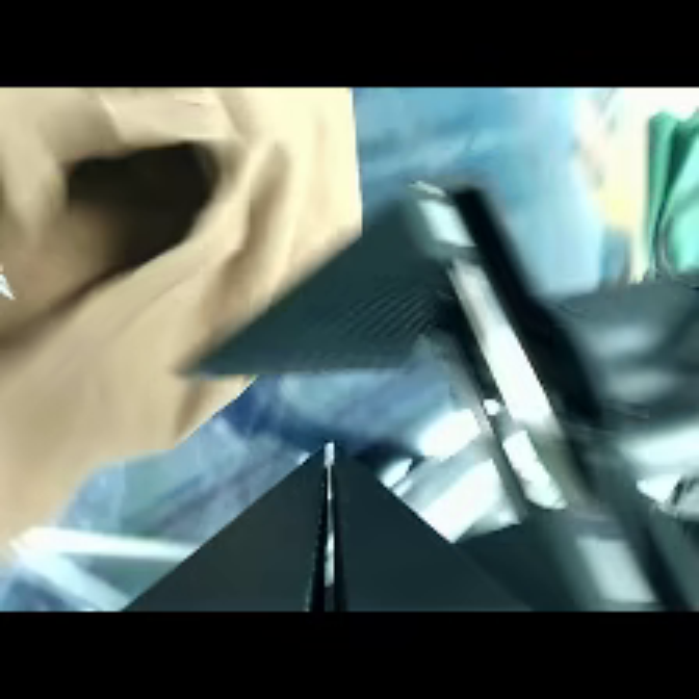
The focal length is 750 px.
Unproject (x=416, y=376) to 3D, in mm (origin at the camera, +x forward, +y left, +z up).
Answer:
(535, -64, -11)

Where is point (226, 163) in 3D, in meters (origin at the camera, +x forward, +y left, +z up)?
(0.383, 0.051, 0.101)

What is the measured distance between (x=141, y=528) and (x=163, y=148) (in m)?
0.187

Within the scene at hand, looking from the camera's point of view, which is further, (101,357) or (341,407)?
(341,407)

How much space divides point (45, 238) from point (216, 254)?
93mm

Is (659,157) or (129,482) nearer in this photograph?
(129,482)

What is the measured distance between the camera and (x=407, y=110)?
485 mm

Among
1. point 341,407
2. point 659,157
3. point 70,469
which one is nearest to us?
point 70,469

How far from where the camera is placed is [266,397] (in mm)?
428

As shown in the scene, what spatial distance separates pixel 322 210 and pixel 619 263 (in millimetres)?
444

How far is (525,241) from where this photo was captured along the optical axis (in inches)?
24.31

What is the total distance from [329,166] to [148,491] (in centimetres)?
20.9

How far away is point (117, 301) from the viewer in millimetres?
346

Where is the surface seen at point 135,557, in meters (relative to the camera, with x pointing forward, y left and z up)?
(0.374, 0.095, -0.098)

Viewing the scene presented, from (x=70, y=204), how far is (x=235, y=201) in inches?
3.68

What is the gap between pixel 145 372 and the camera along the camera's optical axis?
1.188 feet

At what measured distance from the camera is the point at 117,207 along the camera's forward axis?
34.0 centimetres

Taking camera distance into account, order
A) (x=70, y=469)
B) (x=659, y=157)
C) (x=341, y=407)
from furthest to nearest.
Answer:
(x=659, y=157)
(x=341, y=407)
(x=70, y=469)

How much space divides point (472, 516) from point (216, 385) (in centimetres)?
30.5

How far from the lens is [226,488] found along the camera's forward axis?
415 millimetres

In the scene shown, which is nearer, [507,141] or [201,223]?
[201,223]

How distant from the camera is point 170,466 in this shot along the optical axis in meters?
0.385

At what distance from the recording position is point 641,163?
764 mm
